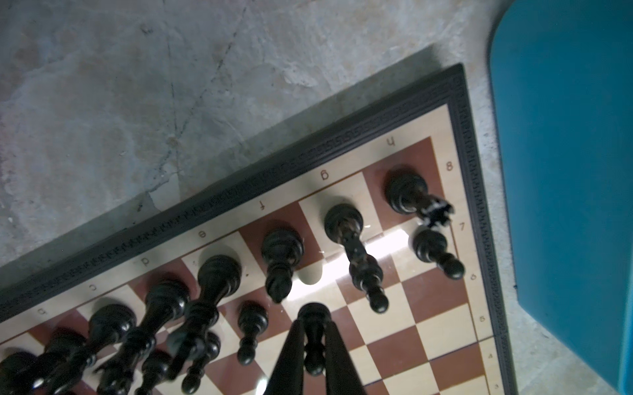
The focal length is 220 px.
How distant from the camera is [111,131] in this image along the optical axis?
10.2cm

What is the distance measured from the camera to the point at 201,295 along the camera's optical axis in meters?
0.09

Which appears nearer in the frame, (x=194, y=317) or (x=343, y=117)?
(x=194, y=317)

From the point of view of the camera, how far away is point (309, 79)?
0.10 metres

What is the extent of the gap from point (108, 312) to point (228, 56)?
127mm

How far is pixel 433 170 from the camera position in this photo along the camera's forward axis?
0.329ft

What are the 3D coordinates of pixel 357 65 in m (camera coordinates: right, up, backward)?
(0.020, 0.057, -0.100)

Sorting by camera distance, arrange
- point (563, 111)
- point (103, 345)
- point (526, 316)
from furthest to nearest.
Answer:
point (526, 316) > point (103, 345) > point (563, 111)

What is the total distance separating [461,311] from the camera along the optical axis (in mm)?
128

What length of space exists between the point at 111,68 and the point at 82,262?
0.274 ft

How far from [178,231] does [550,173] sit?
0.532ft

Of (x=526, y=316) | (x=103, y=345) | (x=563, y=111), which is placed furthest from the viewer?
(x=526, y=316)

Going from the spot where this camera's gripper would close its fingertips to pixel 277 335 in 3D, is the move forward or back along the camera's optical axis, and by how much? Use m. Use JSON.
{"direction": "forward", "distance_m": 0.031}

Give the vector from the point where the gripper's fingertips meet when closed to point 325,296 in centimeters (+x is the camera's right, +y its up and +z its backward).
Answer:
(0.8, 0.4, -2.4)

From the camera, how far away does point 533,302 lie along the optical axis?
13.5cm

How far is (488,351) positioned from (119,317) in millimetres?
211

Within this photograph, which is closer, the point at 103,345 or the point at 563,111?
the point at 563,111

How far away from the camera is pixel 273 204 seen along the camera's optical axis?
101mm

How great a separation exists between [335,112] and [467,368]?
0.17 m

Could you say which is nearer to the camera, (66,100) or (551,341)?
(66,100)

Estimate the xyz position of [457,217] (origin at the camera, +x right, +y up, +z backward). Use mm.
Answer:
(70, -7, -108)

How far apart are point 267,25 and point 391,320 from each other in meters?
0.15

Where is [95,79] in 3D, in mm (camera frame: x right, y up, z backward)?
(-93, 49, -95)

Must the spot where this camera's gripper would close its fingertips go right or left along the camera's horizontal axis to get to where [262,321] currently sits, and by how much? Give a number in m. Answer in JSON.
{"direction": "left", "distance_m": 0.025}

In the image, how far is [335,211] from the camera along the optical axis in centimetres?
9.9

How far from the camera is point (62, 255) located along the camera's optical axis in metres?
0.12

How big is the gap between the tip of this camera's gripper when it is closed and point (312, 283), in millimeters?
24
